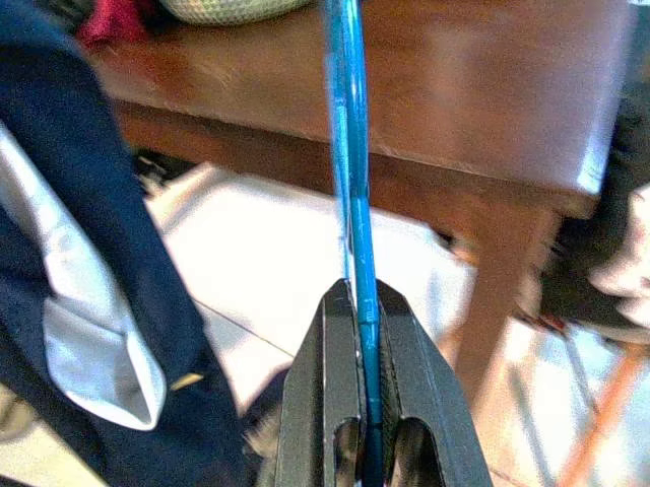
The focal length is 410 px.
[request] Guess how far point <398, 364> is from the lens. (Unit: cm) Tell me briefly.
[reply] Somewhere near 7.4 centimeters.
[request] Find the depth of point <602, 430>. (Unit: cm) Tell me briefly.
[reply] Maybe 55.6 centimeters.
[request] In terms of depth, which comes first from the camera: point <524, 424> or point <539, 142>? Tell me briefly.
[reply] Point <539, 142> is nearer.
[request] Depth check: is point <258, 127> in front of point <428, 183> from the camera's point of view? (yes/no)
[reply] no
